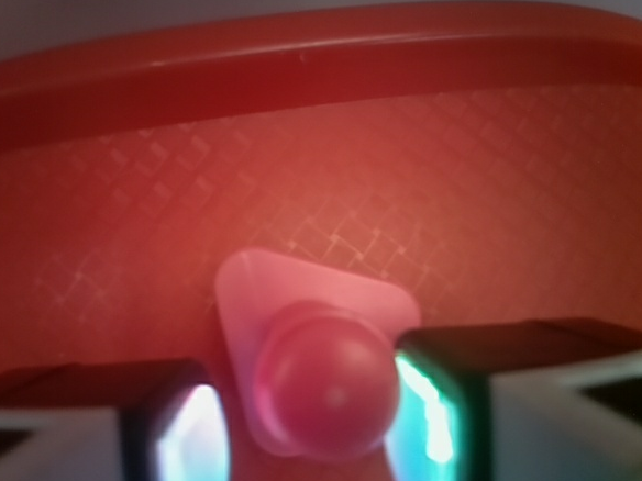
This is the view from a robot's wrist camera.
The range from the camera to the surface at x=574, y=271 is 105 millimetres.
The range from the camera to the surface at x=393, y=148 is 103 millimetres.
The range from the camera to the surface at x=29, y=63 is 82 millimetres.
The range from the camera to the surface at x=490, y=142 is 107 millimetres.
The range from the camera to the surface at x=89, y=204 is 92 millimetres.
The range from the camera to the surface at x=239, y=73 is 90 millimetres.
